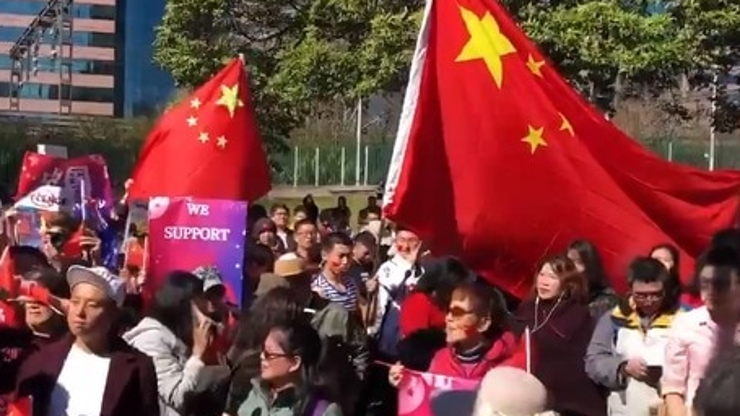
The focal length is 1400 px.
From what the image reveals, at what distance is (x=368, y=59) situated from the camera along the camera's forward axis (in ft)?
65.6

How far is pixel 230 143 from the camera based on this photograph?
991 cm

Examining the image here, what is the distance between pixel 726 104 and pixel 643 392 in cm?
1860

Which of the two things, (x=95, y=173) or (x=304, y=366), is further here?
(x=95, y=173)

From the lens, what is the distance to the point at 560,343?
20.2ft

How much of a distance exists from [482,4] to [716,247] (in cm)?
194

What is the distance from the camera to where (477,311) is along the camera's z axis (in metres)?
4.90

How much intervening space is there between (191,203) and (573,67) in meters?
12.1

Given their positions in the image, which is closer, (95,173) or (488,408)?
(488,408)

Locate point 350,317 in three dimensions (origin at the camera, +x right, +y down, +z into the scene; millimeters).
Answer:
(-104, 584, 7414)

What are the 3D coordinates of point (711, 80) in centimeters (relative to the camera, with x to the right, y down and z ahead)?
(531, -199, 2187)

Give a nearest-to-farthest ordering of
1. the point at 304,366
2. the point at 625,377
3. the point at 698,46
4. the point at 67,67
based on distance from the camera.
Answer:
the point at 304,366 → the point at 625,377 → the point at 698,46 → the point at 67,67

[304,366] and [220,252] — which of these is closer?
[304,366]

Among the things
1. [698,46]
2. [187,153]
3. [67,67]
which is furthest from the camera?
[67,67]

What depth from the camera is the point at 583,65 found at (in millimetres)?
19173

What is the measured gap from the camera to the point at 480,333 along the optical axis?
490 centimetres

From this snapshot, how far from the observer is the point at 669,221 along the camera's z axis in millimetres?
6926

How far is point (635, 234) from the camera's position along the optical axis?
658cm

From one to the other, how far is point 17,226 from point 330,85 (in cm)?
1276

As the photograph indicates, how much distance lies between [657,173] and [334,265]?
200 cm

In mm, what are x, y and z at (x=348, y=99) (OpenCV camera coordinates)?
(-342, -1744, 22574)

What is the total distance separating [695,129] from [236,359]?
3762 cm

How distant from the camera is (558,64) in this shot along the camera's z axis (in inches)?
766
